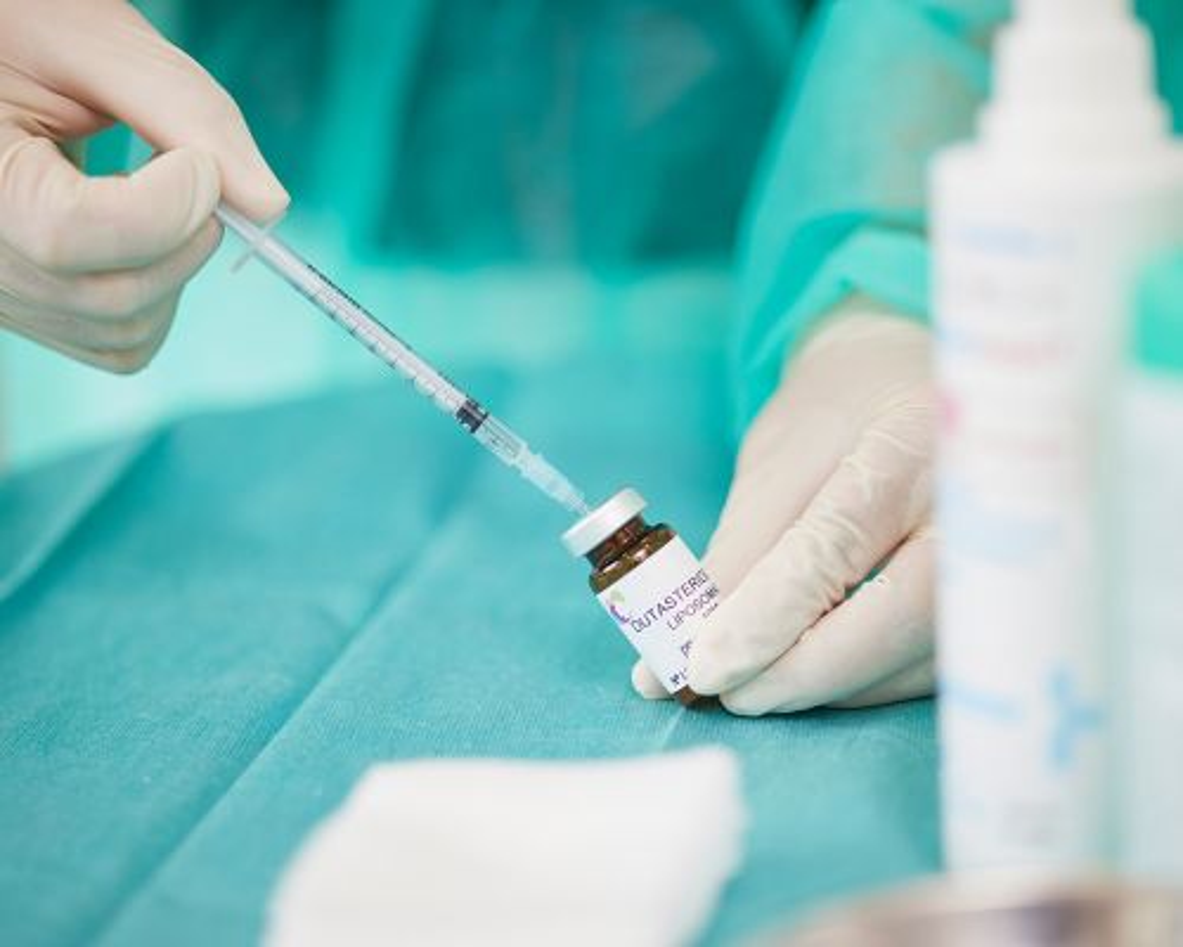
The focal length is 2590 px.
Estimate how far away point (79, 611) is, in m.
0.724
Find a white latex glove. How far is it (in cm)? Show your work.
Position in the image: (826, 531)
Edges: (784, 711), (883, 313)
Span in the image = sqrt((883 - 784)**2 + (711 - 313)**2) = 410 px
Real span ~ 9.8 cm
Distance = focal length * real span / span in the image = 2590 * 9.8 / 410 = 61.9 cm
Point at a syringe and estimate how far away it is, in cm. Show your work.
Position in the image: (405, 361)
Edges: (221, 209), (585, 512)
Span in the image = sqrt((585 - 221)**2 + (512 - 209)**2) = 474 px
Real span ~ 12.1 cm
Distance = focal length * real span / span in the image = 2590 * 12.1 / 474 = 66.1 cm
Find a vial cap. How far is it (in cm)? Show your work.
Position in the image: (602, 522)
Edges: (569, 548), (640, 495)
Span in the image = sqrt((640 - 569)**2 + (548 - 495)**2) = 89 px
Real span ~ 2.0 cm
Distance = focal length * real span / span in the image = 2590 * 2.0 / 89 = 58.2 cm
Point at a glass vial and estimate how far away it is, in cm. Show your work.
Position in the image: (647, 585)
Edges: (604, 505), (696, 699)
Span in the image = sqrt((696 - 604)**2 + (699 - 505)**2) = 215 px
Real span ~ 4.9 cm
Distance = focal length * real span / span in the image = 2590 * 4.9 / 215 = 59.0 cm
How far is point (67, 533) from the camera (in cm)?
78.2
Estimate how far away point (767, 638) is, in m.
0.596
